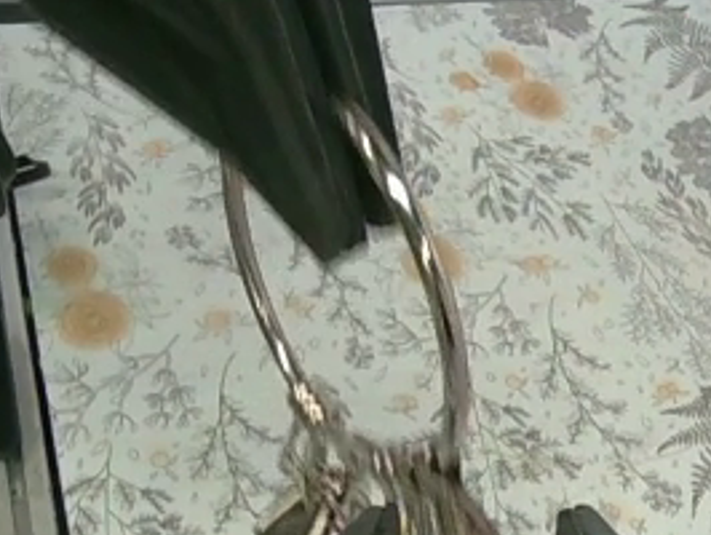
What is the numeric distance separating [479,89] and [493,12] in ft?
0.30

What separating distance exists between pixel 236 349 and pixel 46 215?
143mm

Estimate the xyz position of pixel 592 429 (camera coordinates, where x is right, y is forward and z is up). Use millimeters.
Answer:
(136, 589, -93)

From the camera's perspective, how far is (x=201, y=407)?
1.872ft

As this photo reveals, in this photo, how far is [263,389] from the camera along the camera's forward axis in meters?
0.58

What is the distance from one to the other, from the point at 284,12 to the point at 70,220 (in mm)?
497

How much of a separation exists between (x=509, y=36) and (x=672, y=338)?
28.7cm

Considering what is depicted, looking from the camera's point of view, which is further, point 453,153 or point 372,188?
point 453,153

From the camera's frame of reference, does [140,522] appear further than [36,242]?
No

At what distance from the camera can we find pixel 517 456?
57.2cm

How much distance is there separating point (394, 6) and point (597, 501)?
424 millimetres

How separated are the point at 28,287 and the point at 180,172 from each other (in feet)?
0.40

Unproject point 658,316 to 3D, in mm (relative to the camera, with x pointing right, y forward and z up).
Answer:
(192, 649, -31)

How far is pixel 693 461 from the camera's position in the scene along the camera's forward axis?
1.909ft

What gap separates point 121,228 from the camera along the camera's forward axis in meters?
0.65

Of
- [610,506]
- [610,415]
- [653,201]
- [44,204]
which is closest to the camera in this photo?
[610,506]

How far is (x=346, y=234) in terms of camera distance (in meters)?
0.19

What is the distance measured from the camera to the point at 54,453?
0.55 metres

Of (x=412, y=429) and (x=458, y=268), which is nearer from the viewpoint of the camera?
(x=412, y=429)

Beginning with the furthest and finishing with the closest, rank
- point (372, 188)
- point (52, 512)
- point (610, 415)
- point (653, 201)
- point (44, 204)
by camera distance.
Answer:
point (653, 201), point (44, 204), point (610, 415), point (52, 512), point (372, 188)

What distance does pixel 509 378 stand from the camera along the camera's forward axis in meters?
0.61

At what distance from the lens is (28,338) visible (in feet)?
1.95

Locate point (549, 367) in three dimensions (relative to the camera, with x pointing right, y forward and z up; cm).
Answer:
(11.5, 61.4, -5.9)
